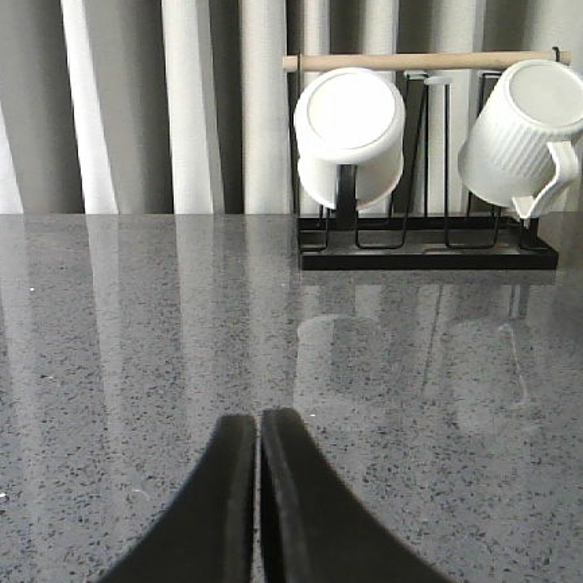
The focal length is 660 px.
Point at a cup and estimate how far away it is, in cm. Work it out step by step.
Position in the image: (519, 160)
Endpoints: (483, 112), (578, 159)
Size in pixels = √((578 - 483)² + (159 - 112)²) = 106 px
Real size ≈ 8.4 cm
Distance from the camera = focal length × real size / size in pixels = 660 × 8.4 / 106 = 52.3 cm
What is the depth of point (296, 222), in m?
0.700
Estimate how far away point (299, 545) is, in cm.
7.3
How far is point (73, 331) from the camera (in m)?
0.474
